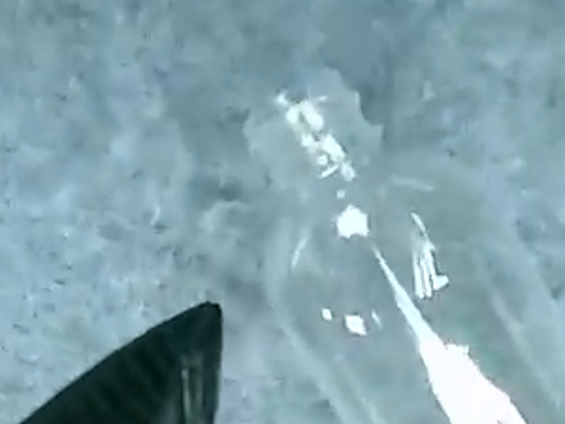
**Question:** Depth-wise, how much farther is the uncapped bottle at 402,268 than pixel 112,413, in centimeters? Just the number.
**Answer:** 5.5

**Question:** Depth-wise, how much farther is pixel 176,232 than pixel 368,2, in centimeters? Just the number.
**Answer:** 2.5

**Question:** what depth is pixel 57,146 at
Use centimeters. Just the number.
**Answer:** 16.7

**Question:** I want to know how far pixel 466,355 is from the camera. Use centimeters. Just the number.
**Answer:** 16.2

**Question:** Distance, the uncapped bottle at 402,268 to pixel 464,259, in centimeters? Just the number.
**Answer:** 1.1

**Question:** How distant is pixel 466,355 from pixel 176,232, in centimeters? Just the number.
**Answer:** 6.1

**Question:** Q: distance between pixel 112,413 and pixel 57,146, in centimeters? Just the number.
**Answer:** 7.7

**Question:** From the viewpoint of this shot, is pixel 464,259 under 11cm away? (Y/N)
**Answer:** N

